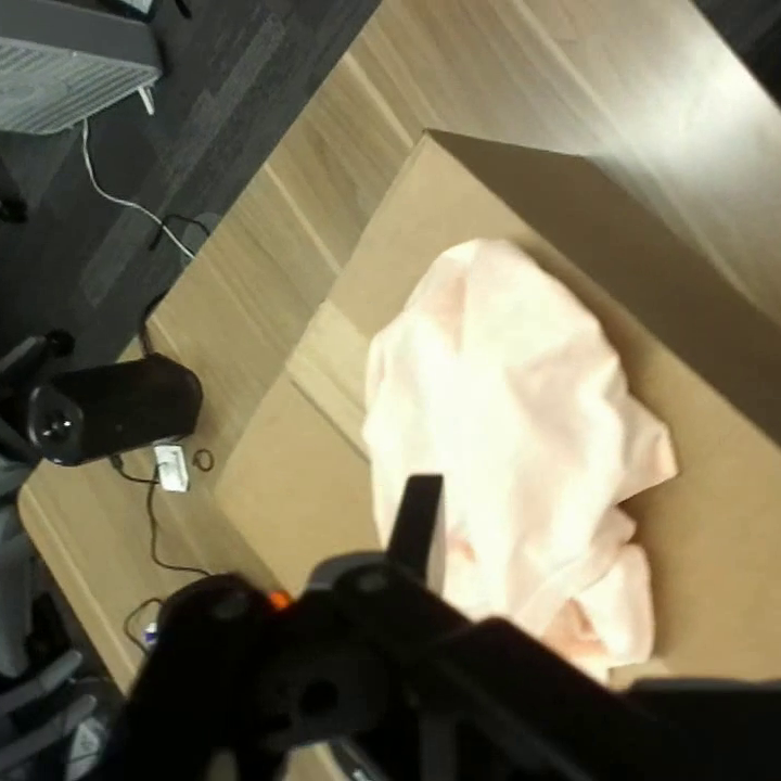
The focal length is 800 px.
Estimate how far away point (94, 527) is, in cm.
121.4
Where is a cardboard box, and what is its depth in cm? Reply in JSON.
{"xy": [772, 611], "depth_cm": 45.2}
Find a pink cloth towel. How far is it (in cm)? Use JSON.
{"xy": [502, 410], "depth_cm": 42.9}
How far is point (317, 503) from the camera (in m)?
0.605
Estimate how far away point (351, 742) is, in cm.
11.4
